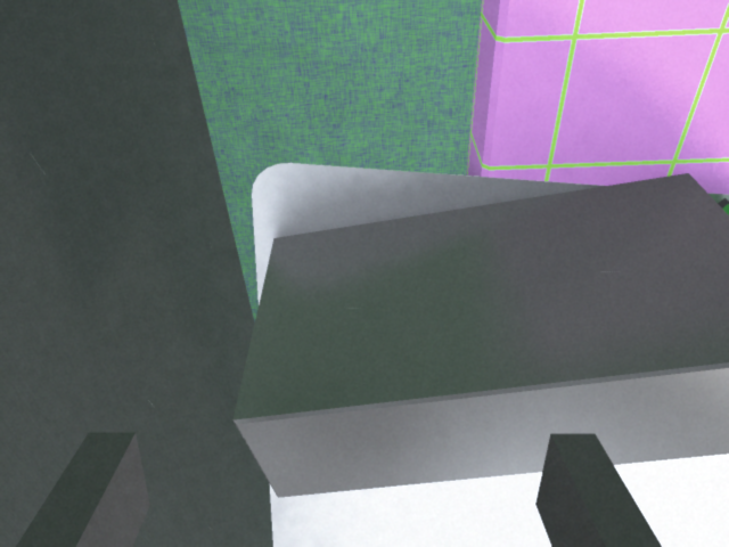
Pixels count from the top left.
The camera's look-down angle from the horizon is 50°.
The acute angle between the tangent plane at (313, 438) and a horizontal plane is 0°.
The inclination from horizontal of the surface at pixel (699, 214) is 90°.
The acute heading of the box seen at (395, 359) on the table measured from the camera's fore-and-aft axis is 79°.
